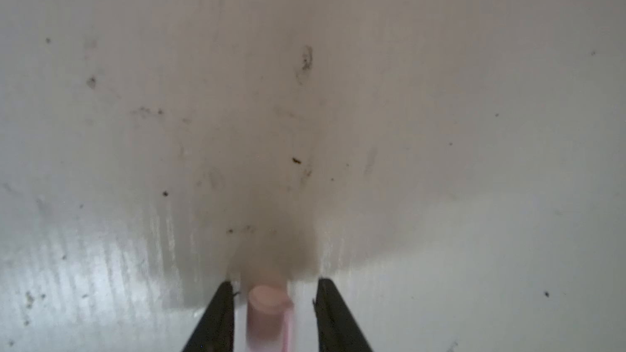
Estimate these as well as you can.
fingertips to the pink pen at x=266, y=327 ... 9 millimetres.
